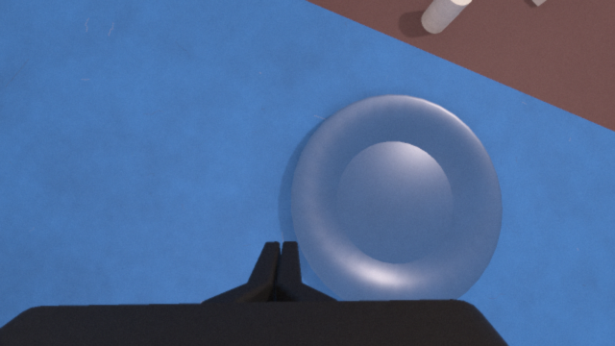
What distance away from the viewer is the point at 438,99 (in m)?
0.337

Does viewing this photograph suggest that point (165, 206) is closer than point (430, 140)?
Yes

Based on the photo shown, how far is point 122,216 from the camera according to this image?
0.924ft

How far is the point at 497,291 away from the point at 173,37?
0.412m

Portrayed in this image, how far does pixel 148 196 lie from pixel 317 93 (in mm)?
189

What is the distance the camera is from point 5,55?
0.285m

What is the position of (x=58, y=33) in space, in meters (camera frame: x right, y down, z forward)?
(-0.233, -0.131, 0.293)

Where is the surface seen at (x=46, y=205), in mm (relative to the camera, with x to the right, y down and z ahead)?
(-228, 28, 275)

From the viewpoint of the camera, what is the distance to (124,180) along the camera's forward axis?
0.936ft

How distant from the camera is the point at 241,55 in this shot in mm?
314

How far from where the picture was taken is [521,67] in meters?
0.355

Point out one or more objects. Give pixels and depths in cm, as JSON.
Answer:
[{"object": "plate", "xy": [396, 202], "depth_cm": 31.2}, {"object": "cylinder", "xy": [442, 13], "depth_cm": 31.5}]

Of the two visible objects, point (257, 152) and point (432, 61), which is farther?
point (432, 61)

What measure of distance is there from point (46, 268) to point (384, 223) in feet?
0.997

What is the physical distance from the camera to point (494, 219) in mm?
312

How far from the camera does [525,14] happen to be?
36.4 centimetres

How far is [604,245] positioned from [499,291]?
0.137 m

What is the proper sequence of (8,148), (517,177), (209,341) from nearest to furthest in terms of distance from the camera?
(209,341), (8,148), (517,177)
